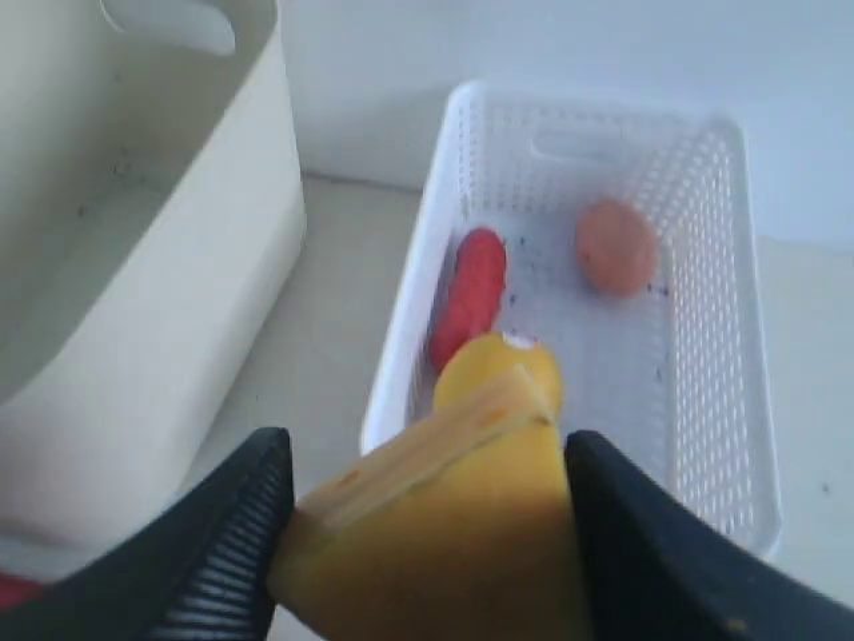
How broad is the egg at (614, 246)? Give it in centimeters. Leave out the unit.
5.4
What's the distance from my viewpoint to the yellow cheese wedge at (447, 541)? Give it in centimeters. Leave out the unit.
8.6
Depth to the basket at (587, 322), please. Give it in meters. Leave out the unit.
0.364
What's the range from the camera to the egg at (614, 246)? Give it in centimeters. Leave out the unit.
35.3
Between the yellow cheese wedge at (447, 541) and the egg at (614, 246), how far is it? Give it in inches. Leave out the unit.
11.5
